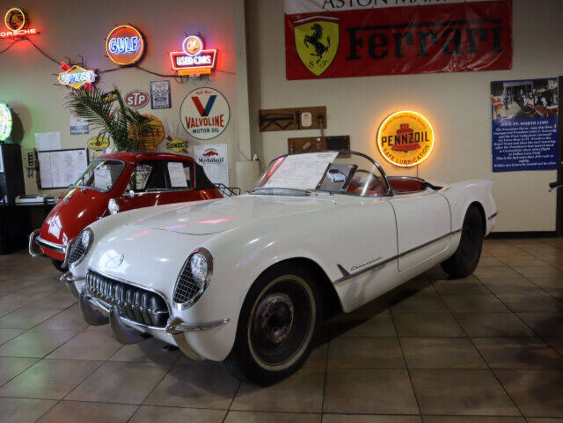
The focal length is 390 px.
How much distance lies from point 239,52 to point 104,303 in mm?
4965

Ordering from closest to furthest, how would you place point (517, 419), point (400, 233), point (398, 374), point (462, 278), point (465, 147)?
point (517, 419)
point (398, 374)
point (400, 233)
point (462, 278)
point (465, 147)

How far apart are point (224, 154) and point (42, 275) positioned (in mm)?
3135

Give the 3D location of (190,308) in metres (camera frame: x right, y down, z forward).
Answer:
(-0.39, 0.41, 1.63)

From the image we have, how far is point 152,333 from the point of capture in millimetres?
1803

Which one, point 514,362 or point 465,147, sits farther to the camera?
point 465,147

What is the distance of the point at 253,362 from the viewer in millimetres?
1882

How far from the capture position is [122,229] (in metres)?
2.26

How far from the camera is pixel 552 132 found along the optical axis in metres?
5.64

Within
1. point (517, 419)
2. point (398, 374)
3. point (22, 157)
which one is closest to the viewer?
point (517, 419)

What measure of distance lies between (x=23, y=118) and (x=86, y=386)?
657 centimetres

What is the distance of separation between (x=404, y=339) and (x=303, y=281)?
94cm

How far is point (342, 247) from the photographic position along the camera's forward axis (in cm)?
217

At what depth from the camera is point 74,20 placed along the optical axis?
21.8 ft

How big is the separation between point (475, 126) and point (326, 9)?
9.40 ft

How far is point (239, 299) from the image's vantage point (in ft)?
5.64

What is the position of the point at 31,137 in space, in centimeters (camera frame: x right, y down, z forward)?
(-450, -134, 694)

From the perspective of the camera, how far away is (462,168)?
5891 millimetres

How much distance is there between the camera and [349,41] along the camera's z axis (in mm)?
5844

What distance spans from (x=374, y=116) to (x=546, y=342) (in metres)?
4.23

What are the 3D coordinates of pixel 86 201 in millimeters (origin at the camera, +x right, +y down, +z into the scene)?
(-2068, -101, 4086)

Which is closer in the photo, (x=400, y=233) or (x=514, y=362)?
(x=514, y=362)
